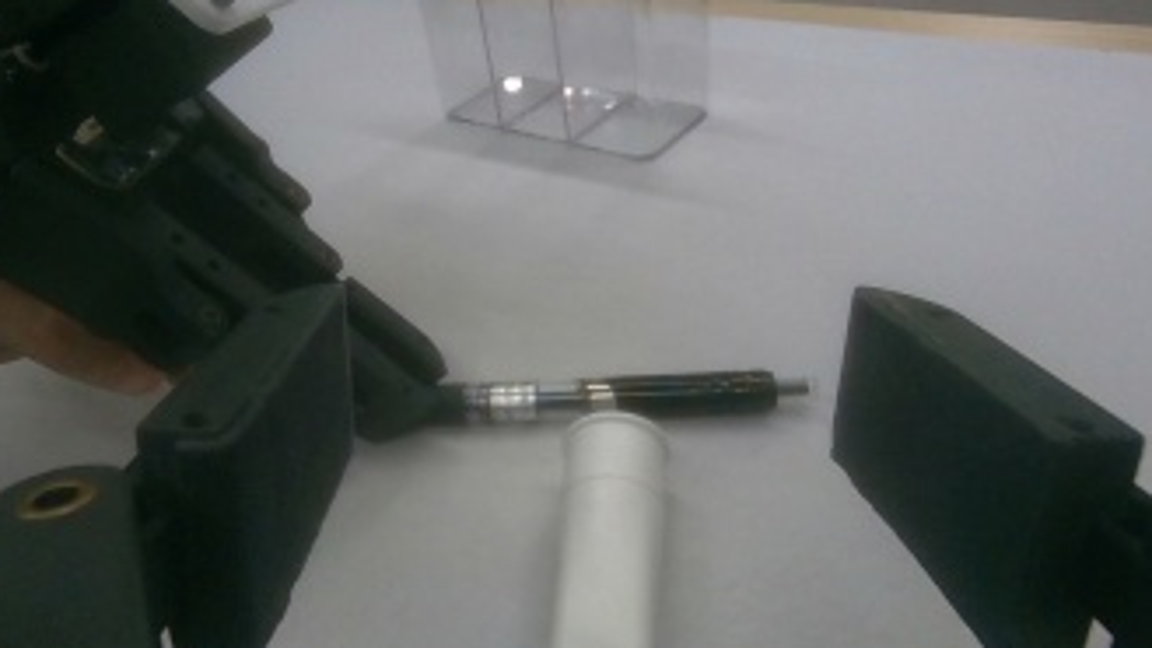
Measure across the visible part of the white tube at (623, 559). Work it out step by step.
Real size ≈ 2.0 cm
Endpoints: (562, 554), (660, 562)
Size in the image = √((660 - 562)² + (562 - 554)²) = 98 px
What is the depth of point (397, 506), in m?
0.205
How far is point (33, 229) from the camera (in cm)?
15.7
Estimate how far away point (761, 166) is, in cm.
32.0
